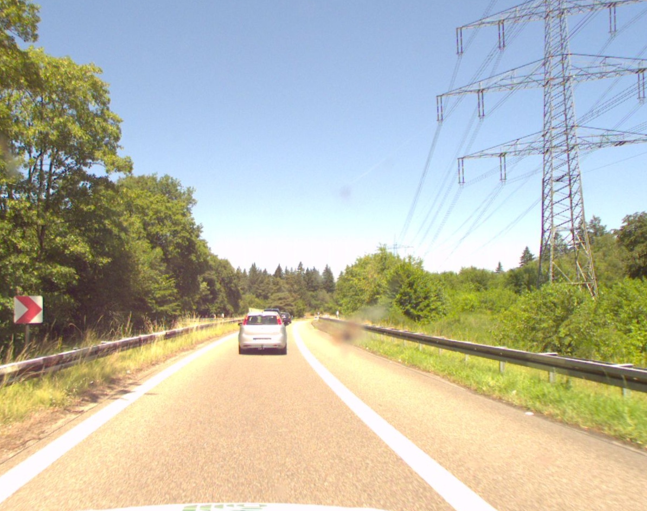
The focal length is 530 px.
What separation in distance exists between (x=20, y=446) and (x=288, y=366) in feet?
30.4

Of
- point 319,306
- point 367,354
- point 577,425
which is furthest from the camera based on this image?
point 319,306

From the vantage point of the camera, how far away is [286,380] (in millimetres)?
11258

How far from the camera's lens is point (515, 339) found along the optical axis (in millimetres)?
22915

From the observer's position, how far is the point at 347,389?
10.2 m

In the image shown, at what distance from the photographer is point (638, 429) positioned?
678 centimetres

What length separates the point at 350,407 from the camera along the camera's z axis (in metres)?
8.20

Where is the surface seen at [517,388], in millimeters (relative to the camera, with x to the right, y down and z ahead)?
(3191, 2296, 9740)

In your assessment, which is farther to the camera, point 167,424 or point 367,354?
point 367,354

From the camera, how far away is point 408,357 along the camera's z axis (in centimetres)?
1557

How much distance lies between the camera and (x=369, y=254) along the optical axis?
7374cm

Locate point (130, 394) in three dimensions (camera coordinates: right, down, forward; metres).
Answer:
(-3.44, 2.42, 8.70)

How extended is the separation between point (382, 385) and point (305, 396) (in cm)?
231

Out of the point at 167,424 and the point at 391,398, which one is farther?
the point at 391,398

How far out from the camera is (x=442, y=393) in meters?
10.2

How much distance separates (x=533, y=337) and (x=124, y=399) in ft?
59.1

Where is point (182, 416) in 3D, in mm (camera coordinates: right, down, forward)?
(-2017, 2252, 7052)

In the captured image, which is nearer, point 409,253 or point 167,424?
point 167,424

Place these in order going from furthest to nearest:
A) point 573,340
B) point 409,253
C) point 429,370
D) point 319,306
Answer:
point 319,306 → point 409,253 → point 573,340 → point 429,370

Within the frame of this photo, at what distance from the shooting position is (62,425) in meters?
6.13

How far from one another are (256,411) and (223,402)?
0.91 m

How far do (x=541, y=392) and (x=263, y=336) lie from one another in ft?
30.5

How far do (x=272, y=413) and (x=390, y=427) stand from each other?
173 centimetres
